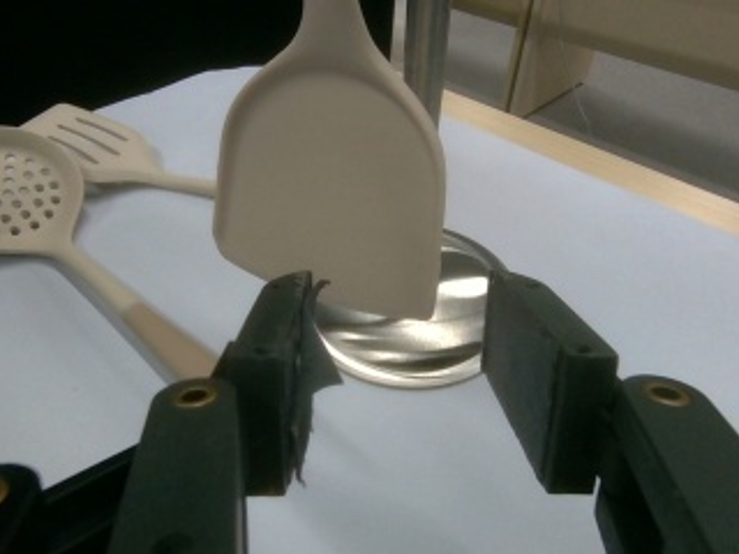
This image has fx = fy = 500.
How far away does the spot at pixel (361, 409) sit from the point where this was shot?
271 mm

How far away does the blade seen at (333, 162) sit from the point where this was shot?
178 mm

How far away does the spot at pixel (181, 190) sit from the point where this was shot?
407 mm

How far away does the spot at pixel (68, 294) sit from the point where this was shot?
322 mm

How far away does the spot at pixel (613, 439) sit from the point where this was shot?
72 mm

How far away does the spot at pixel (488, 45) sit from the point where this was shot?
2334 mm

